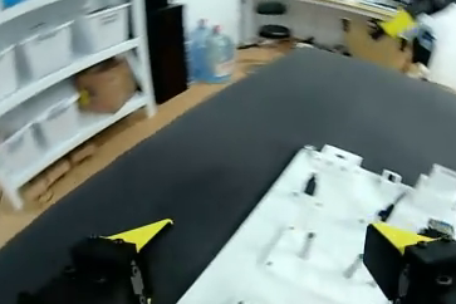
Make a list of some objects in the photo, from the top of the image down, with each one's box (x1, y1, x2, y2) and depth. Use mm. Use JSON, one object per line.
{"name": "white storage bin", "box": [84, 4, 131, 52], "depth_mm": 1110}
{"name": "large water bottle", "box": [187, 19, 210, 83], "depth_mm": 1964}
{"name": "cardboard box", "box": [345, 20, 412, 72], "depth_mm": 1534}
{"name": "large water bottle", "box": [206, 25, 235, 83], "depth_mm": 1962}
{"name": "cardboard box", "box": [74, 59, 138, 113], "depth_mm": 1259}
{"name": "white storage bin", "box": [38, 94, 80, 147], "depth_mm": 1093}

